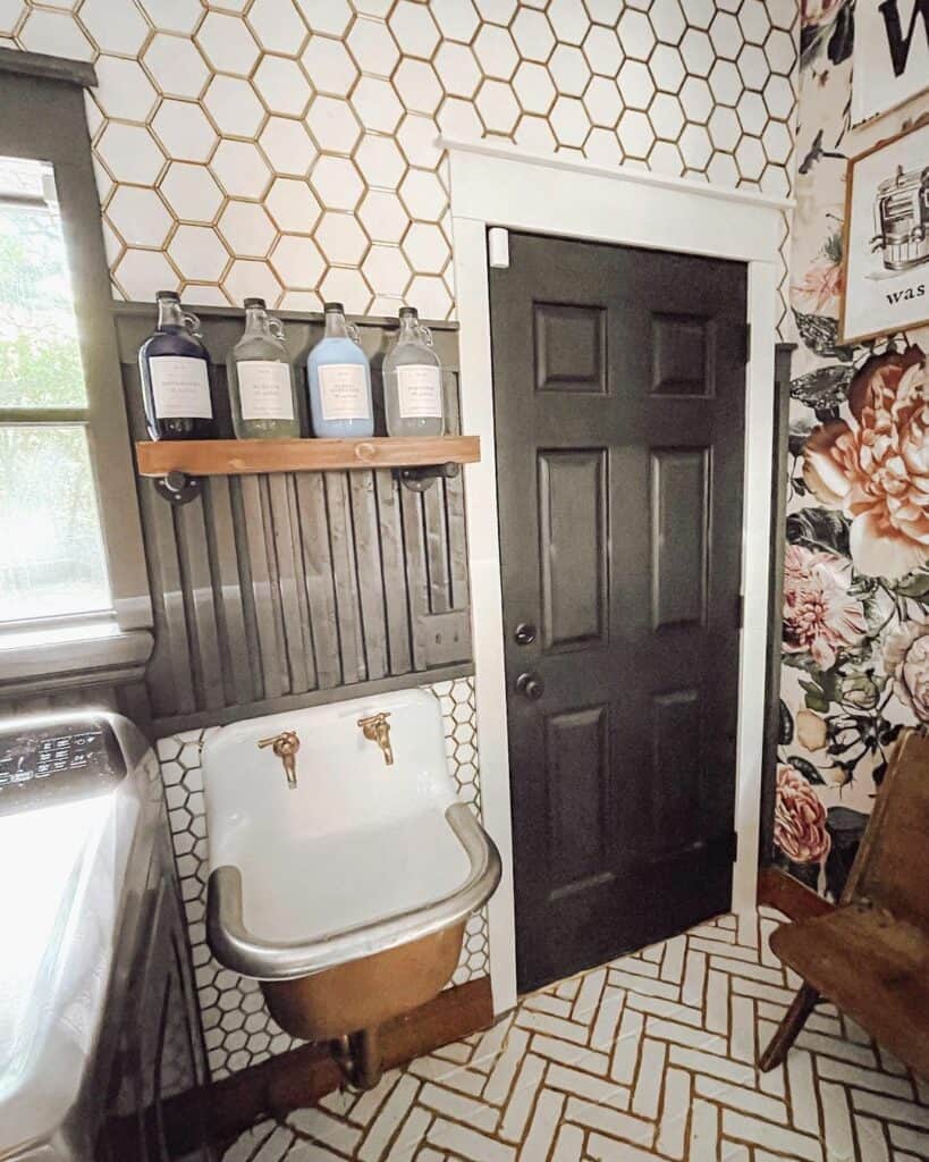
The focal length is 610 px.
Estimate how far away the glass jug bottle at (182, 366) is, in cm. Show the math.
Opposite edges: (167, 291), (182, 439)
Physical span ≈ 25.0 cm
Span in pixels = √((182 - 167)² + (439 - 291)²) = 149 px
Distance from the camera = focal length × physical span / span in pixels = 610 × 25.0 / 149 = 102.3 cm
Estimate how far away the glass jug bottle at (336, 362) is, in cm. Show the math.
Opposite edges: (332, 302), (343, 438)
Physical span ≈ 25.1 cm
Span in pixels = √((343 - 332)² + (438 - 302)²) = 136 px
Distance from the camera = focal length × physical span / span in pixels = 610 × 25.1 / 136 = 112.6 cm
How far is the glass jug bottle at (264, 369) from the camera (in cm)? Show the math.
Opposite edges: (255, 298), (267, 438)
Physical span ≈ 25.1 cm
Span in pixels = √((267 - 255)² + (438 - 298)²) = 141 px
Distance from the camera = focal length × physical span / span in pixels = 610 × 25.1 / 141 = 108.6 cm
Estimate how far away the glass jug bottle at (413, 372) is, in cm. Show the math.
Opposite edges: (408, 307), (415, 437)
Physical span ≈ 25.1 cm
Span in pixels = √((415 - 408)² + (437 - 307)²) = 130 px
Distance from the camera = focal length × physical span / span in pixels = 610 × 25.1 / 130 = 117.8 cm
